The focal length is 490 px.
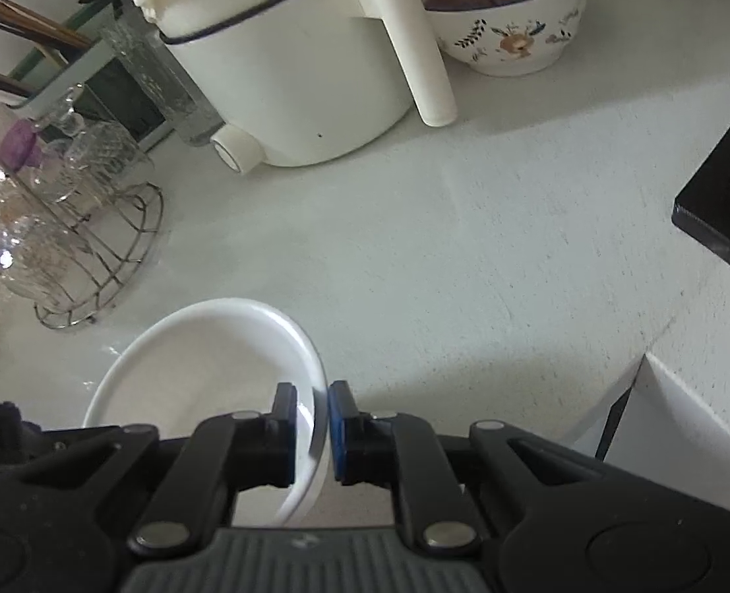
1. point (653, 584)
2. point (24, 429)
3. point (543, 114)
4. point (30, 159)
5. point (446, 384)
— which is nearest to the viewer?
point (653, 584)

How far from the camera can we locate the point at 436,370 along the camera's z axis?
23.5 cm

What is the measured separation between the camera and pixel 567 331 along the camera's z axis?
221 mm

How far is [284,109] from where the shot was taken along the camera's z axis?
30.9 cm

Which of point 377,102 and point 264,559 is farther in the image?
point 377,102

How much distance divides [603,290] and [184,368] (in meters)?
0.197

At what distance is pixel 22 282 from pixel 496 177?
1.151ft

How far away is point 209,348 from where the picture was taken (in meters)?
0.175

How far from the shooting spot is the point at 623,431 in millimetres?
233

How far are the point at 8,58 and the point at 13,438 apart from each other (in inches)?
21.29

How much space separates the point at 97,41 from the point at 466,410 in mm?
474

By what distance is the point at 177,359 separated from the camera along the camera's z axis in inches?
6.98

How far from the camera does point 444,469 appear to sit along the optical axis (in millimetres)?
77

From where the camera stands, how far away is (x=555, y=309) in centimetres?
22.9

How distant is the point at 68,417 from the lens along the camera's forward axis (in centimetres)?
30.8

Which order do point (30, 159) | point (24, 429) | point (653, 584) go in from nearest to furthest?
1. point (653, 584)
2. point (24, 429)
3. point (30, 159)

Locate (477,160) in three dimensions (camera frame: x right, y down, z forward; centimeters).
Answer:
(7.4, -8.7, 30.1)

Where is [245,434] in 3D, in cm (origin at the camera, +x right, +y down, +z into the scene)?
(-2.4, 2.8, 9.5)

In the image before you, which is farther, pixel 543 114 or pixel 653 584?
pixel 543 114

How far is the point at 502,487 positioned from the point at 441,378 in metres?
0.160

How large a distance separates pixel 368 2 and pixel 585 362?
0.222 meters

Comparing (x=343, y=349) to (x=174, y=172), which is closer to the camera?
(x=343, y=349)

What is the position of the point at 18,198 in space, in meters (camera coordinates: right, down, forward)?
(-0.271, -0.075, 0.306)
